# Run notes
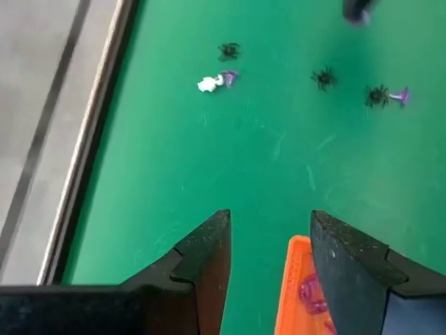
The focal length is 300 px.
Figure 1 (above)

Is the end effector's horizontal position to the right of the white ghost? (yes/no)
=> yes
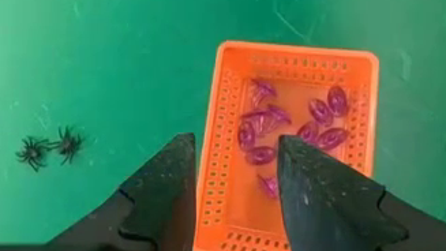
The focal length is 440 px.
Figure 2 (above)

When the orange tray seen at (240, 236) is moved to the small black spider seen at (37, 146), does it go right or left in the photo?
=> left
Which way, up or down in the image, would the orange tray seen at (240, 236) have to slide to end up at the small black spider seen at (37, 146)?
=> up
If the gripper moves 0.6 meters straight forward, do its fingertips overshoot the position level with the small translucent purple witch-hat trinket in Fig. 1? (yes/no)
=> yes
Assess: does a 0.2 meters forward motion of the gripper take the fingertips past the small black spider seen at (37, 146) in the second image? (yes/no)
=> no
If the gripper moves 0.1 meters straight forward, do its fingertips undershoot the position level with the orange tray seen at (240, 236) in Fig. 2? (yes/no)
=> yes
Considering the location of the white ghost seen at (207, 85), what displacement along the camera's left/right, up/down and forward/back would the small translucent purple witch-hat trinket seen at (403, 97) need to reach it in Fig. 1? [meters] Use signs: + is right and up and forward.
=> (-0.247, 0.031, 0.058)
